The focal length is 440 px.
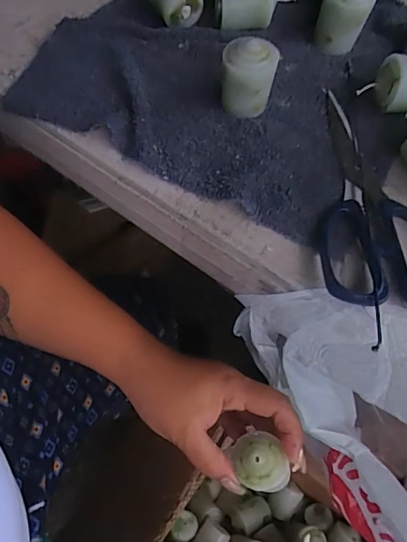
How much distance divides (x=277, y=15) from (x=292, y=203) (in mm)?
196

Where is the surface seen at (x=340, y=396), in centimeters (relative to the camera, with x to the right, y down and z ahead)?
(10.5, 9.9, 35.3)

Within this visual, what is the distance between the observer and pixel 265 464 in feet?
0.964

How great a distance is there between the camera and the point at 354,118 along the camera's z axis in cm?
36.0

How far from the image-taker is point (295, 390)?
0.343 metres

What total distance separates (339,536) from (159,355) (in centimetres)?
39.3

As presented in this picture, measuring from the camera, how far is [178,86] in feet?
1.187

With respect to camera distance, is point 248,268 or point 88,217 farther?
point 88,217

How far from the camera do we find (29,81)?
357 millimetres

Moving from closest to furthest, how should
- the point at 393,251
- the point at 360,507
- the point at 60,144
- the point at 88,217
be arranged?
the point at 393,251 < the point at 60,144 < the point at 360,507 < the point at 88,217

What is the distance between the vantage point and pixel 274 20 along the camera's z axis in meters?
0.407

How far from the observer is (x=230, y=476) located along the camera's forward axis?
0.297m

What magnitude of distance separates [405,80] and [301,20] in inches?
4.73

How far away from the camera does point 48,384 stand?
39.9 cm

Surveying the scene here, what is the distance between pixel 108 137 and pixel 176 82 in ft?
0.258

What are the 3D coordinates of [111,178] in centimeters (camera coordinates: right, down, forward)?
(-6.9, -6.7, 32.9)

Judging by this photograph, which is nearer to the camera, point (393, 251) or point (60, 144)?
point (393, 251)

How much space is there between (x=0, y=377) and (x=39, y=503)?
114mm

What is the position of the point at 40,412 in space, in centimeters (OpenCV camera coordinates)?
(-14.6, 12.7, 37.4)

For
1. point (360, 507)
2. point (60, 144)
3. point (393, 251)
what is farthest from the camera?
point (360, 507)

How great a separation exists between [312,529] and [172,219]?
0.442 m

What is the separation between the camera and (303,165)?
33.0cm

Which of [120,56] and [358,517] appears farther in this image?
[358,517]
